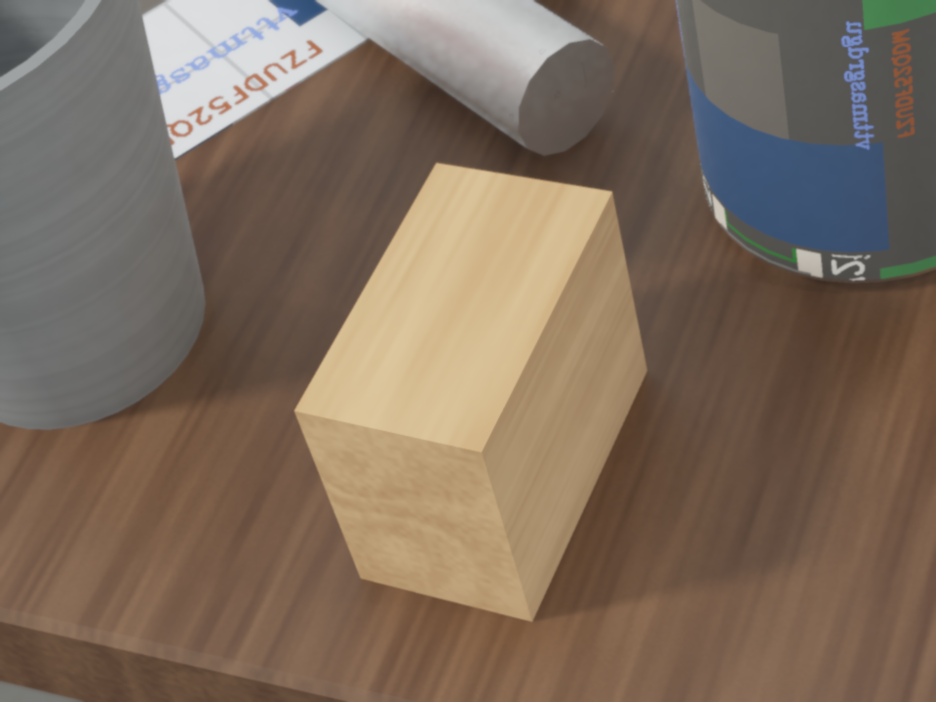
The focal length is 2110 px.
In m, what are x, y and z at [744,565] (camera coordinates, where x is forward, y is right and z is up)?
(0.375, 0.049, -0.038)

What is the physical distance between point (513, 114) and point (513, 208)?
68mm

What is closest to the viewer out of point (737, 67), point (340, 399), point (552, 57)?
point (340, 399)

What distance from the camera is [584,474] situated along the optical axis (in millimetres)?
386

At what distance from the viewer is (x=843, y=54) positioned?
36.4cm

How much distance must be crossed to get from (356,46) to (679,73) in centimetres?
7.7

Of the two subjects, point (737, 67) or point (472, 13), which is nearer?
point (737, 67)

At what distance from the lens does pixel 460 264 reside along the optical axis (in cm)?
36.8

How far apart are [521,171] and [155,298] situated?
0.283ft

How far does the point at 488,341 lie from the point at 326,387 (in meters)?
0.028

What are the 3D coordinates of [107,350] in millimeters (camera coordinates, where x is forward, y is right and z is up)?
(413, -71, 0)

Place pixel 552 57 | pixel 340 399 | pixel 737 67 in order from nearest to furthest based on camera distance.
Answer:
pixel 340 399 → pixel 737 67 → pixel 552 57

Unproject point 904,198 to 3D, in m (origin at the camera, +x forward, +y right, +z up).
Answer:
(0.390, 0.081, 0.028)

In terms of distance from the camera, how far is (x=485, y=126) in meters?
0.463

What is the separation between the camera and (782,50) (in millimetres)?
368

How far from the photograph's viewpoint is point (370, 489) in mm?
363

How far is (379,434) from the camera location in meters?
0.348

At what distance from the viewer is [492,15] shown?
44.5 centimetres

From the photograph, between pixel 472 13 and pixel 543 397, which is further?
pixel 472 13

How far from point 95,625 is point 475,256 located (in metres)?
0.101

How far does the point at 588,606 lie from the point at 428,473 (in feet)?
0.147

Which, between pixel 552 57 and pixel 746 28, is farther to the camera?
pixel 552 57

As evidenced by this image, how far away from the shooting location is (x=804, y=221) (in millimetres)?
399
